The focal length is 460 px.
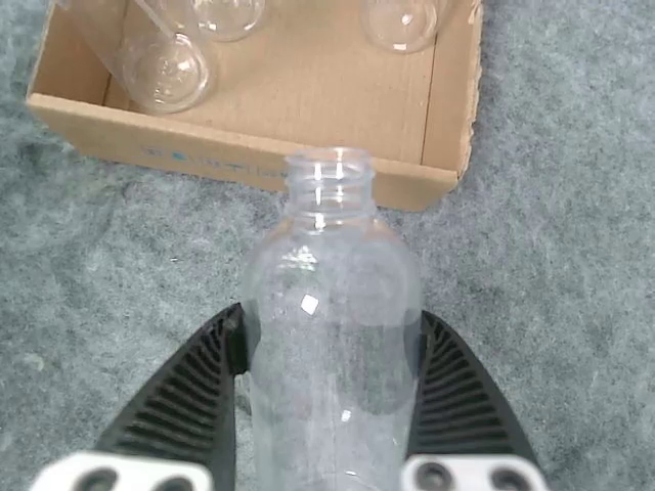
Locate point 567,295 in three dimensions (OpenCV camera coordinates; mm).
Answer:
(113, 24, 228)

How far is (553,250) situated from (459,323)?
0.203 ft

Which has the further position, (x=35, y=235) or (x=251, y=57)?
(x=251, y=57)

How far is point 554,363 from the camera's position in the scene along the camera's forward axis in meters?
0.222

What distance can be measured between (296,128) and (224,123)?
1.33 inches

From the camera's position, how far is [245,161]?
0.587 ft

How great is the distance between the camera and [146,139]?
0.171 m

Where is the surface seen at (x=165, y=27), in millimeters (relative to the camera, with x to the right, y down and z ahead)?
(-82, -104, 220)

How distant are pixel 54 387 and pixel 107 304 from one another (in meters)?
0.039

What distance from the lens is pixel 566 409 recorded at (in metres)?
0.219

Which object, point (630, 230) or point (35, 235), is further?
point (630, 230)

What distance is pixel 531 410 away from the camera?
0.712 ft

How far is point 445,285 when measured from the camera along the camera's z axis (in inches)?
8.74

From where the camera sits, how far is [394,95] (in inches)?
9.10

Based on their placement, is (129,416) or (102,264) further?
(102,264)

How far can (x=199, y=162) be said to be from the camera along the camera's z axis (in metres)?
0.189

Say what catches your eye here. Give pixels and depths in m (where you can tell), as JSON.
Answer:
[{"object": "cardboard box", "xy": [256, 168], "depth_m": 0.186}, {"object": "clear bottle", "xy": [334, 297]}]

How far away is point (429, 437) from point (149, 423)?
5.0cm
